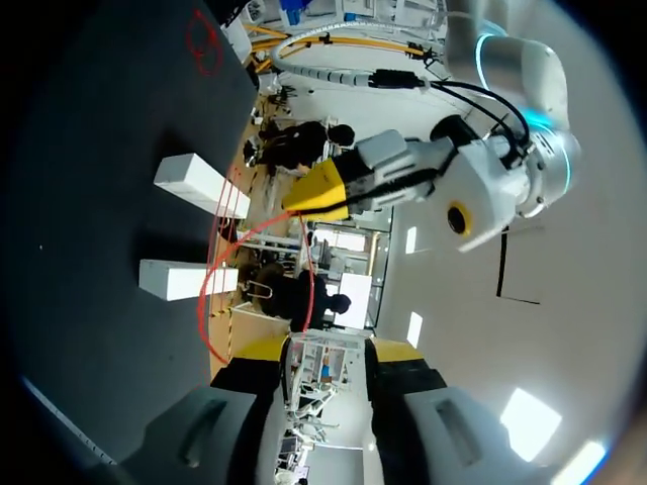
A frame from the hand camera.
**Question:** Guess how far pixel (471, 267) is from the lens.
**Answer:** Pixel (471, 267) sits 213.2 centimetres from the camera.

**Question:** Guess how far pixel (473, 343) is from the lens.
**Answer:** Pixel (473, 343) sits 172.0 centimetres from the camera.

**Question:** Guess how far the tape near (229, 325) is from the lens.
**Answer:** The tape near (229, 325) sits 214.0 centimetres from the camera.

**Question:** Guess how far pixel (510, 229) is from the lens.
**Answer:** Pixel (510, 229) sits 143.6 centimetres from the camera.

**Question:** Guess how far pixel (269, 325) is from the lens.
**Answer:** Pixel (269, 325) sits 356.6 centimetres from the camera.

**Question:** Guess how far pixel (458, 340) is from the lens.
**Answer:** Pixel (458, 340) sits 203.8 centimetres from the camera.

